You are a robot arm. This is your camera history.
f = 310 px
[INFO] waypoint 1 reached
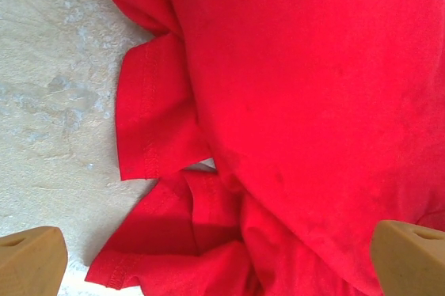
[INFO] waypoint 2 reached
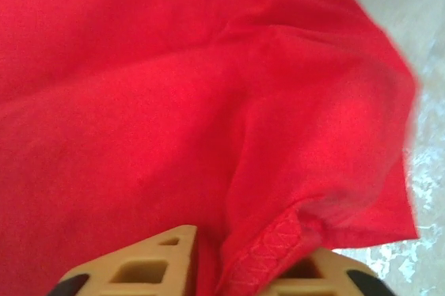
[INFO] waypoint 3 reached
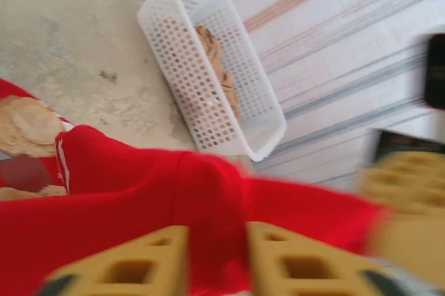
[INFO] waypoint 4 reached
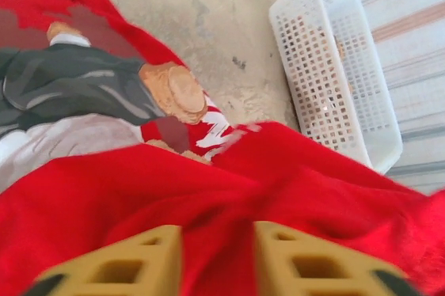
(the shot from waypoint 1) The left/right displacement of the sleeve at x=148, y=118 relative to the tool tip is 3.7 centimeters left.
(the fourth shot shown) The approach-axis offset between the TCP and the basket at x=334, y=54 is 36.8 centimeters.
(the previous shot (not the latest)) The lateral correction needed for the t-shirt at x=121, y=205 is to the left.
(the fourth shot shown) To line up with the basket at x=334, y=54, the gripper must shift right.
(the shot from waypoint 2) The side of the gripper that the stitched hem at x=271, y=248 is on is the right.
